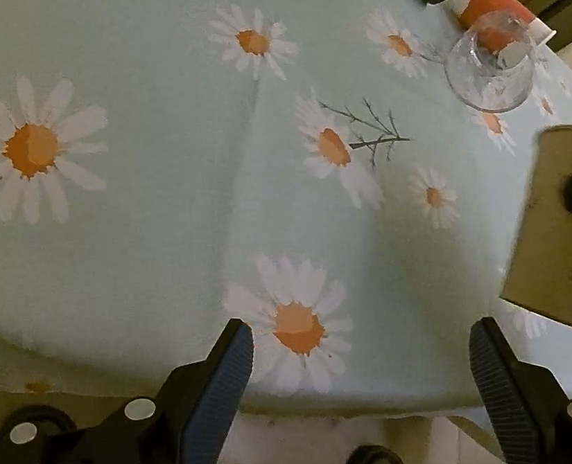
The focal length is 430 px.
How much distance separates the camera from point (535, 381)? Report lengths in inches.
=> Approximately 3.2 in.
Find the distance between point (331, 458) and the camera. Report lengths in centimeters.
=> Approximately 58.7 cm.
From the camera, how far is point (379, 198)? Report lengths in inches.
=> Approximately 9.0 in.
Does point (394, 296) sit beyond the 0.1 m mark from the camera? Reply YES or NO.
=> YES.
